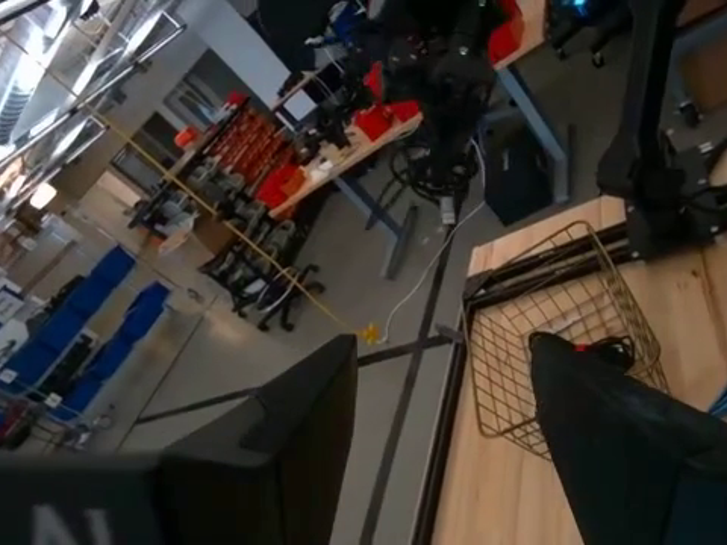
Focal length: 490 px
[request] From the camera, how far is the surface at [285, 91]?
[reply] about 17.9 feet
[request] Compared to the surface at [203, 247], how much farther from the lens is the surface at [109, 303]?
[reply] about 4.2 feet
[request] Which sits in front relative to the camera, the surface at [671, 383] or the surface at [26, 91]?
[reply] the surface at [671, 383]
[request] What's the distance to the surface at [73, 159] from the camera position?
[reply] about 17.1 feet
